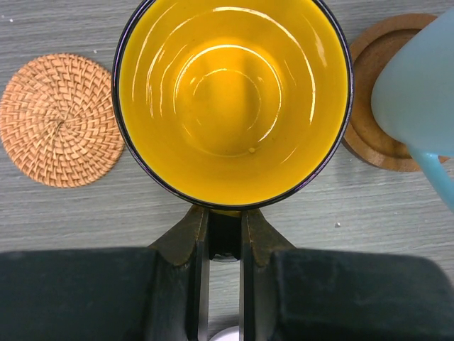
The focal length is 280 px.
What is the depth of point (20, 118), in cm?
20.3
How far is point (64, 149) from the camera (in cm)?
20.5
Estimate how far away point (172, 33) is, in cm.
11.1
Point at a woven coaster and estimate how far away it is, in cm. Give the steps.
Location: (60, 135)
Opposite edges: (45, 56), (71, 187)
Size in pixels = sqrt((71 - 45)^2 + (187 - 56)^2) = 134 px
True size ≈ 9.7 cm
Distance from the camera = focal length * true size / size in pixels = 280 * 9.7 / 134 = 20.3 cm
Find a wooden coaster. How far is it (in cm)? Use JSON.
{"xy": [374, 49], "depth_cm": 19.3}
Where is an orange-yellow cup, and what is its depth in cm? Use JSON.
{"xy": [232, 90], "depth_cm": 13.2}
